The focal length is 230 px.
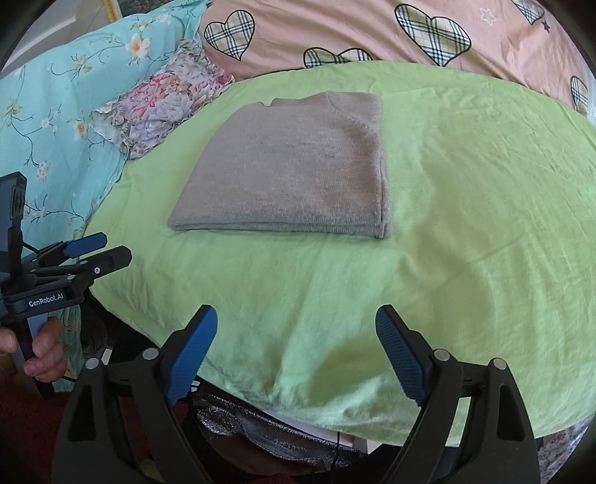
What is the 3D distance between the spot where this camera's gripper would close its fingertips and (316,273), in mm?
46

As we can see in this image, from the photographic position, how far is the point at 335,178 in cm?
18.9

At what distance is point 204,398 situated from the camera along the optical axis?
360mm

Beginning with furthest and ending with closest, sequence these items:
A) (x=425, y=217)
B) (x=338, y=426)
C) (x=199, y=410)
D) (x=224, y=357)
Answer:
(x=199, y=410), (x=425, y=217), (x=224, y=357), (x=338, y=426)

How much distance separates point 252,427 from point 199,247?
0.395 metres

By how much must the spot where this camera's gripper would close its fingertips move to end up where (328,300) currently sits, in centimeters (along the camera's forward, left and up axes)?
(2.9, -2.3, -0.5)

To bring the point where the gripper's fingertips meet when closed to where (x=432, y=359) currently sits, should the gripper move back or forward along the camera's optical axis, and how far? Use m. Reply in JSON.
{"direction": "back", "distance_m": 0.066}

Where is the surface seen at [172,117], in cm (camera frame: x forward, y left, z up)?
(52.7, 36.3, 37.3)

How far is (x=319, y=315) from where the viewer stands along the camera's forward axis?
6.05 inches

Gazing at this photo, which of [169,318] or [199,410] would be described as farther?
[199,410]

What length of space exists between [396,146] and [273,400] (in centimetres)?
30.7

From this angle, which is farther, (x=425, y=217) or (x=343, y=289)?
(x=425, y=217)

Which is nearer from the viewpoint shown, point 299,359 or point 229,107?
point 299,359

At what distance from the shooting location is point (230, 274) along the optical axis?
7.43 inches

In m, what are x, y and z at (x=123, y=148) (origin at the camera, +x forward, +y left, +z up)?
(0.470, 0.487, 0.270)

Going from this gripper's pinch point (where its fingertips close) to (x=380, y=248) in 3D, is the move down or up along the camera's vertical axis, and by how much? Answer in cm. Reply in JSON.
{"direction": "up", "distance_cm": 3.2}

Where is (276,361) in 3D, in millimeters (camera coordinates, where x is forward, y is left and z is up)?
(143, 12, -83)

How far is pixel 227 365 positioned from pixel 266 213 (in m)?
0.129

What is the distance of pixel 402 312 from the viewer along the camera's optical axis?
0.140m

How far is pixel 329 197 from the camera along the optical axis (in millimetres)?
179

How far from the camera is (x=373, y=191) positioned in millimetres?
160

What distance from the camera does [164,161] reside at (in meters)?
0.413

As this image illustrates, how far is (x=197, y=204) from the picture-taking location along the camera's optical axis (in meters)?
0.222

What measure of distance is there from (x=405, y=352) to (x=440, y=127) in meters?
0.360

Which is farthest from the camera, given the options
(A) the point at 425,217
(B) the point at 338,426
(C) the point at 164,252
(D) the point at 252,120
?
(D) the point at 252,120

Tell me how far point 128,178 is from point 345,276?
0.524 meters

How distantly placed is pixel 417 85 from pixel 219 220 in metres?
0.497
